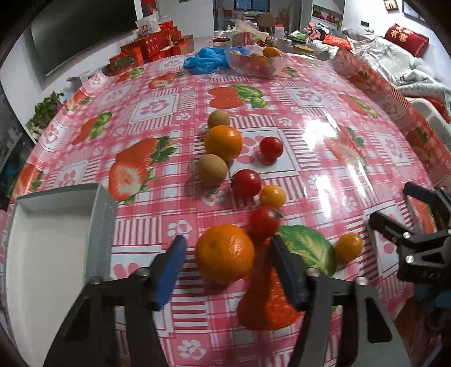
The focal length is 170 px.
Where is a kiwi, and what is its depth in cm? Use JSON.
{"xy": [211, 169], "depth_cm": 13.8}
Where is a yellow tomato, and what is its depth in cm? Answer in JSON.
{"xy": [348, 246], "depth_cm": 10.5}
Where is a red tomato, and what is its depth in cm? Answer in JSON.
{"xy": [263, 222], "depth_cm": 11.6}
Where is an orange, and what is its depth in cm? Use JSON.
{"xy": [224, 253], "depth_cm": 9.2}
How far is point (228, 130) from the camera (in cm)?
14.7
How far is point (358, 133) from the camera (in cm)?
19.7
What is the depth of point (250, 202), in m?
0.145
